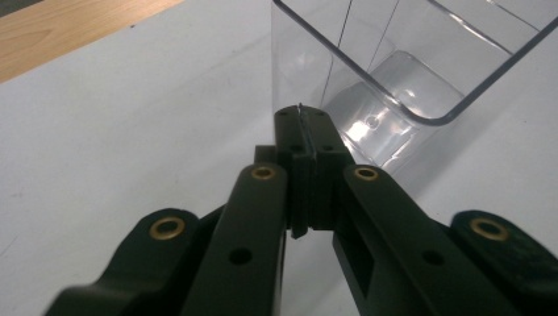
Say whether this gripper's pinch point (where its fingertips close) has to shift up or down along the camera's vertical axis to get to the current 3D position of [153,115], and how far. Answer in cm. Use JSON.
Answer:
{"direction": "up", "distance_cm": 2.3}

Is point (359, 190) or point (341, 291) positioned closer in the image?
point (359, 190)

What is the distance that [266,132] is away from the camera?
0.585ft

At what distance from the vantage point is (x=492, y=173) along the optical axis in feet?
0.559

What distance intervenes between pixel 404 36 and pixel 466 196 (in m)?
0.123

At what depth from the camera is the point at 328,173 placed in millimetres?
88

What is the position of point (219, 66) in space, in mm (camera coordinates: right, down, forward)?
(-42, -64, 199)

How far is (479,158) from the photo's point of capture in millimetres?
174

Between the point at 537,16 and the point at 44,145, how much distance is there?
361 millimetres

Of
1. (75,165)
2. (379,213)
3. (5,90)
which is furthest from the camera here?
(5,90)

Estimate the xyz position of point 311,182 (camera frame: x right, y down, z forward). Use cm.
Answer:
(1.0, 0.7, 8.9)

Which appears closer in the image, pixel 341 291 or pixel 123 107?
pixel 341 291

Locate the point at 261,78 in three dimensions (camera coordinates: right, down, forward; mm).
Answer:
(-12, -55, 196)

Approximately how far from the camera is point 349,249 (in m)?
0.081

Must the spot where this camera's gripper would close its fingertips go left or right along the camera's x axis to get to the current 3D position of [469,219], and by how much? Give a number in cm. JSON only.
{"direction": "right", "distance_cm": 4.0}

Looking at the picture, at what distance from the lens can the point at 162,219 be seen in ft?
0.218

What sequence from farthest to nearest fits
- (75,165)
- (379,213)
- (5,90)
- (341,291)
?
(5,90), (75,165), (341,291), (379,213)

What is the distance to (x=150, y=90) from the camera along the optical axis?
189mm

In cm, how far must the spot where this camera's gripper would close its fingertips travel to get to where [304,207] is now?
2.7

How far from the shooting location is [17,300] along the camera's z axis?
0.445 ft

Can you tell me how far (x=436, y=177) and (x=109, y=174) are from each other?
0.191 metres

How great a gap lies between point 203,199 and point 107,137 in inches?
2.89

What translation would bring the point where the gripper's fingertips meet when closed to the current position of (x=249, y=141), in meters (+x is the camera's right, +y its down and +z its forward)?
(-0.023, -0.006, 0.067)

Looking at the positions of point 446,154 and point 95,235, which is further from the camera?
point 446,154

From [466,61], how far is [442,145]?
7.6 cm

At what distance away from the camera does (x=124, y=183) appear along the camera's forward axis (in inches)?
6.36

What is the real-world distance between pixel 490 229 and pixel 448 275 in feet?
0.072
